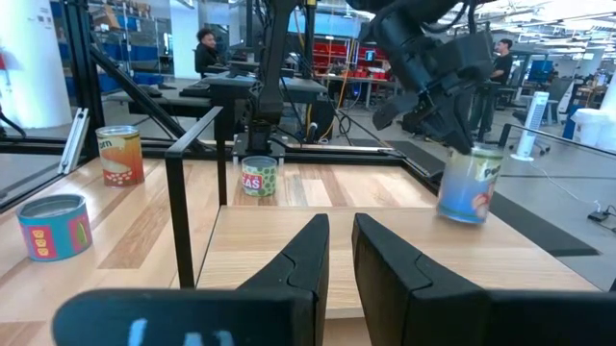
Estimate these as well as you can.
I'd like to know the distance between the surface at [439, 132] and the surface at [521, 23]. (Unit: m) 5.318 metres
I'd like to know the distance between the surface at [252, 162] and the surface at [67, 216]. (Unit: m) 0.296 metres
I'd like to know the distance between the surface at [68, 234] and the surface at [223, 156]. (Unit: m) 0.199 metres
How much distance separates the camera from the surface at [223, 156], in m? 0.416 metres
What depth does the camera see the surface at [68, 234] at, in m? 0.360 metres
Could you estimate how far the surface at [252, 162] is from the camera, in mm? 590 millimetres
